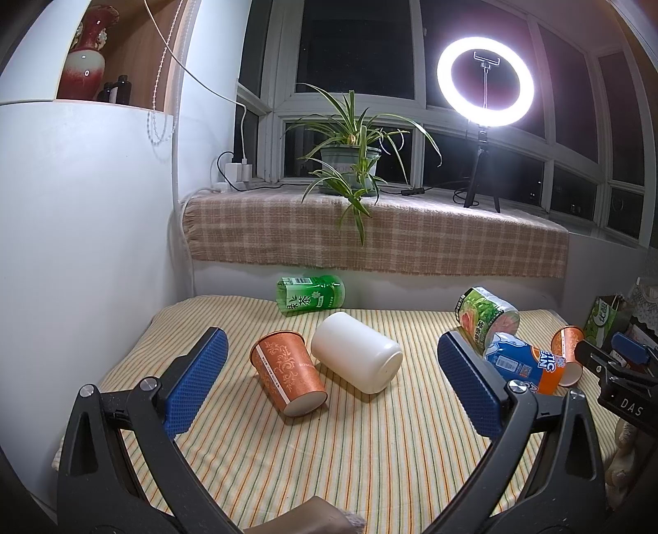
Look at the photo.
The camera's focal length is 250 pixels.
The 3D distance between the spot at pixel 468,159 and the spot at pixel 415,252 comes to 0.982 meters.
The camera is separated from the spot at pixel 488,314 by 0.320 meters.
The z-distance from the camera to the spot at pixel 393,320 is 0.436 meters.
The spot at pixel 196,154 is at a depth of 0.512 meters.
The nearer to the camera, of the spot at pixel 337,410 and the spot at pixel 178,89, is the spot at pixel 337,410.
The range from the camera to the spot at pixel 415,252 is 0.470 meters.
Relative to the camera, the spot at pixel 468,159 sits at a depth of 1.102 meters.
